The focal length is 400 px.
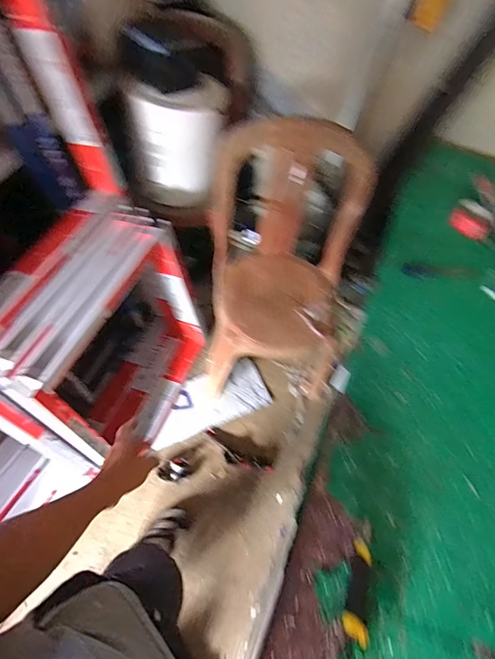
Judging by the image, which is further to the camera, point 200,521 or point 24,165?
point 200,521

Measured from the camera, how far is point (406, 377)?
34.79 inches

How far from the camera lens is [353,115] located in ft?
4.524

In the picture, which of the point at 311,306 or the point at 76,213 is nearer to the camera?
the point at 76,213

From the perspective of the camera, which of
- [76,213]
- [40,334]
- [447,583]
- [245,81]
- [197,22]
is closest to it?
[447,583]

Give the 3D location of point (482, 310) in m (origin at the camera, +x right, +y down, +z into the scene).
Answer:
(0.602, -0.049, 1.014)

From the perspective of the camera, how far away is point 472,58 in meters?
1.064

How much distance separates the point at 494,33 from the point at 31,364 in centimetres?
139.2

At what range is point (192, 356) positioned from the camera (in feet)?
4.854

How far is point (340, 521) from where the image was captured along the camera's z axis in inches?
27.49

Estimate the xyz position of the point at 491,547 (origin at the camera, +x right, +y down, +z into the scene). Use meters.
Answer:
(0.438, 0.391, 0.709)

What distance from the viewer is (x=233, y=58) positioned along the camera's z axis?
51.43 inches

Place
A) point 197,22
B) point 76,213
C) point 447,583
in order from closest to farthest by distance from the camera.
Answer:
1. point 447,583
2. point 76,213
3. point 197,22

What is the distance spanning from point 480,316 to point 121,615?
0.990m

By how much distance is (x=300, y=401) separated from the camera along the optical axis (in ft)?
4.890

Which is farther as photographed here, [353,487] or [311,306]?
[311,306]

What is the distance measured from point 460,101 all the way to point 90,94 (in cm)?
109.1

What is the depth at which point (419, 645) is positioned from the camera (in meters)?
0.622

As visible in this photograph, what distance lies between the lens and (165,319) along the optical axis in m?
1.517

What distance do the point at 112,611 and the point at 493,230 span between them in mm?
1270

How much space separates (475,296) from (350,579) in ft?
2.499

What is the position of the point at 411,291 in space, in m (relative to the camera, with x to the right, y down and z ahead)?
(0.414, -0.095, 1.001)

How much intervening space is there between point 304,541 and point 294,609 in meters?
0.100
